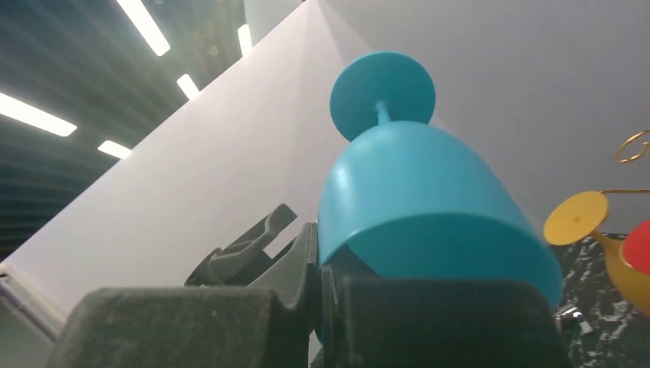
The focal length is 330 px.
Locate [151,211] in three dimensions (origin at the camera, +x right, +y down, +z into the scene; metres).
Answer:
(-0.433, 0.059, 0.822)

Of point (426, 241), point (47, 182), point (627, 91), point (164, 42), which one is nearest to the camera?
point (426, 241)

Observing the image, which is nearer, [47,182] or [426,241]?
[426,241]

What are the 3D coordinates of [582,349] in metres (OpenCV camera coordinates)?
(0.473, 0.299, 0.604)

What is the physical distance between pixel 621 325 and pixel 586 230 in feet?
1.312

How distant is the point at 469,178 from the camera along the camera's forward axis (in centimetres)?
11.0

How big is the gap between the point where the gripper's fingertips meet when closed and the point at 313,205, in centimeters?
72.8

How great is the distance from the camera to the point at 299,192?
874 millimetres

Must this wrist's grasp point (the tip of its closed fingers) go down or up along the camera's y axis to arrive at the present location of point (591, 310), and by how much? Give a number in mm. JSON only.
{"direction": "down", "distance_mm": 224}

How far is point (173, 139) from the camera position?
2.760ft

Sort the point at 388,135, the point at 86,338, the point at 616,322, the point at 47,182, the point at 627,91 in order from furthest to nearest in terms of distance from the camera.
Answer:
the point at 47,182 → the point at 616,322 → the point at 627,91 → the point at 388,135 → the point at 86,338

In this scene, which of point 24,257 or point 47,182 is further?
point 47,182

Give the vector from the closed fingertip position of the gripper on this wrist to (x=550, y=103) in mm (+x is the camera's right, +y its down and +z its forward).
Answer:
(455, -184, 505)

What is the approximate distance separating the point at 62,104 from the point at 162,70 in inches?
31.51

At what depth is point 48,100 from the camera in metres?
2.274

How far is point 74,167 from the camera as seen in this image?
298.9cm

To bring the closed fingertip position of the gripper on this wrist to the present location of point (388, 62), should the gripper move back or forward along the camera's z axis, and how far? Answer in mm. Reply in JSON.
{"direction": "forward", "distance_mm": 38}

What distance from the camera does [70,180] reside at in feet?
10.115

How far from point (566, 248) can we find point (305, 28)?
0.886 metres

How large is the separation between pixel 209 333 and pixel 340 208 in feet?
0.282

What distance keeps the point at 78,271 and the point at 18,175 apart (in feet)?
8.554

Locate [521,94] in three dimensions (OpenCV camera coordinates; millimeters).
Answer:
(411, -194, 691)

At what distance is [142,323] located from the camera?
3.1cm

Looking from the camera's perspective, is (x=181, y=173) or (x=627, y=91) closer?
(x=627, y=91)

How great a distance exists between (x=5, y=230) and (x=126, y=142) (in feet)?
4.089

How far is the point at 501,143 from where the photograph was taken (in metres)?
0.833

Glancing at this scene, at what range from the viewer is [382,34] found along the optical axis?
2.887 feet
